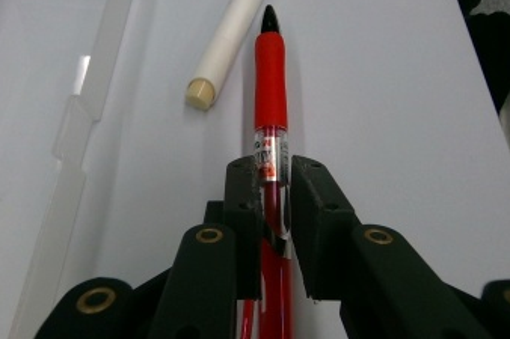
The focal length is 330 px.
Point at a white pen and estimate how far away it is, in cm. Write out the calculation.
Position in the image: (230, 38)
Edge pixels: (215, 36), (239, 48)
Size in pixels = sqrt((239 - 215)**2 + (48 - 36)**2) = 27 px
True size ~ 1.1 cm
Depth = focal length * true size / size in pixels = 330 * 1.1 / 27 = 13.4 cm
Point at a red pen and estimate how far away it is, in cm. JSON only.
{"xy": [270, 77], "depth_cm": 10.6}
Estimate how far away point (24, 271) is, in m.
0.113
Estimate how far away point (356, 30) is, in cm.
15.0
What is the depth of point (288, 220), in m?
0.096
